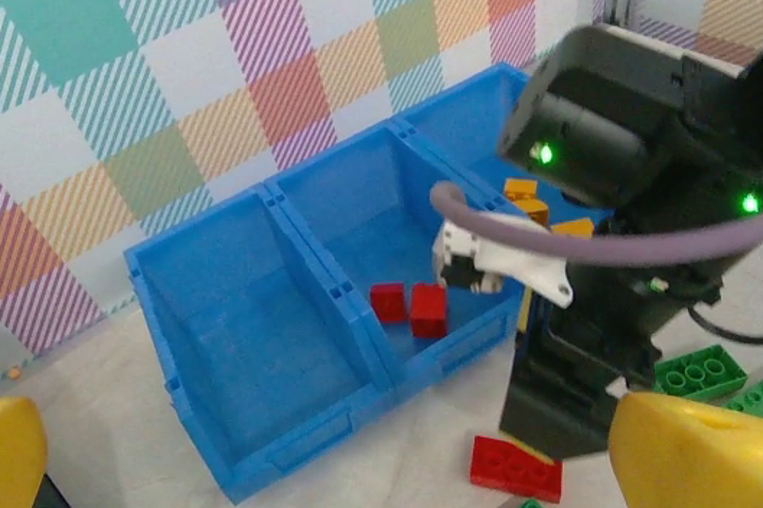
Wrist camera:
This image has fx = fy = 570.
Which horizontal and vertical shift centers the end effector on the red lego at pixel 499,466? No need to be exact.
Move 13 cm to the right and 28 cm down to align with the red lego at pixel 499,466.

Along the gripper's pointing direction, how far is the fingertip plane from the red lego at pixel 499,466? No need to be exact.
Around 23 cm forward.

